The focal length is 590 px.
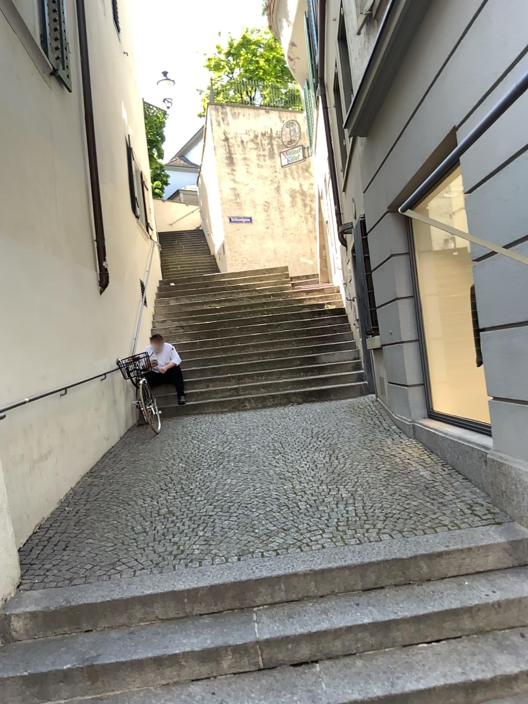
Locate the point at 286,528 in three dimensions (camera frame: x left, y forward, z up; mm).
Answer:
(-124, 3475, -1055)

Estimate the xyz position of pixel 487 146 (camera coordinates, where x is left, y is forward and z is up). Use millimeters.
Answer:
(-1136, 3006, 1046)

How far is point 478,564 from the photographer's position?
295 cm

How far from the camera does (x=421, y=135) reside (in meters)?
4.04

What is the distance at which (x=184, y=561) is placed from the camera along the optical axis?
10.3ft

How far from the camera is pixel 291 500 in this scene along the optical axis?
399 cm

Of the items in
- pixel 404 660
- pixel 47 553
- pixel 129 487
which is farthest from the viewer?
pixel 129 487

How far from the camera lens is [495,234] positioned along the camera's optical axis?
121 inches

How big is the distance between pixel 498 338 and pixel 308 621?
1.81m

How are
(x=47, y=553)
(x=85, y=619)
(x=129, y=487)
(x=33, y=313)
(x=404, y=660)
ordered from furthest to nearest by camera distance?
(x=129, y=487), (x=33, y=313), (x=47, y=553), (x=85, y=619), (x=404, y=660)

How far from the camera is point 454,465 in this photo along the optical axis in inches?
165

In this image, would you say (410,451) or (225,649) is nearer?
(225,649)

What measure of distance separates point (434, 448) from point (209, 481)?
1.80m

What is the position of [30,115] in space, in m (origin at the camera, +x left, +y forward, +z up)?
(1.83, 4.57, 1.82)

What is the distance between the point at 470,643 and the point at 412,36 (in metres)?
3.74

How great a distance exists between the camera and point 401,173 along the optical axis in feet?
15.0

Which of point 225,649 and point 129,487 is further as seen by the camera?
point 129,487

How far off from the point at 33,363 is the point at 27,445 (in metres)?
0.67

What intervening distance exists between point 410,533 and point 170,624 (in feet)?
4.36

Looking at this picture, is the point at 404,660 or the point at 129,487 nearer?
the point at 404,660

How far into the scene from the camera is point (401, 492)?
391cm

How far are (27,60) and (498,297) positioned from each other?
12.9 feet

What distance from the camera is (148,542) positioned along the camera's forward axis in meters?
3.49
